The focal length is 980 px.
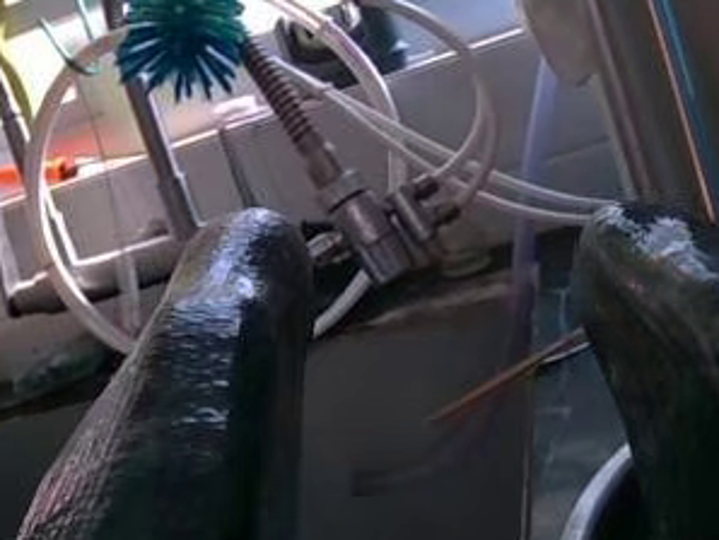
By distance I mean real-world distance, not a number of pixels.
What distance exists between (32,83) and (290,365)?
66.1 cm

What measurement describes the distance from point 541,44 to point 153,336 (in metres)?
0.39

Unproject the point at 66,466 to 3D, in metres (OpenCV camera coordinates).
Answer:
(-0.019, 0.013, 0.064)

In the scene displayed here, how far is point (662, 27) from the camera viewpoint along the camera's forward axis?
278mm

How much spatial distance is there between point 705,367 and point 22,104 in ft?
2.10

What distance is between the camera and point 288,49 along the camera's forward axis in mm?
657

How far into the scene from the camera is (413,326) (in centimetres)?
56.8

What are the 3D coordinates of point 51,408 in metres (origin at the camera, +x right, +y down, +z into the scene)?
(-0.206, 0.092, 0.639)

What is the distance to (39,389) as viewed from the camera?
64.4cm

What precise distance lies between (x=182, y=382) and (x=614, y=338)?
45 millimetres

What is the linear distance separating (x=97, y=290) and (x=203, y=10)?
259mm

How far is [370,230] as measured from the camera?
1.421 feet

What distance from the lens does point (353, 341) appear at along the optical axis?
1.909ft

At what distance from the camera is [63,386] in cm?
64.5

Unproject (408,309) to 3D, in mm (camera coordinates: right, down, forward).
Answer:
(29, 23, 569)

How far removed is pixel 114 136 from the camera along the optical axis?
0.67 m

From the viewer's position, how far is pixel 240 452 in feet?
0.20
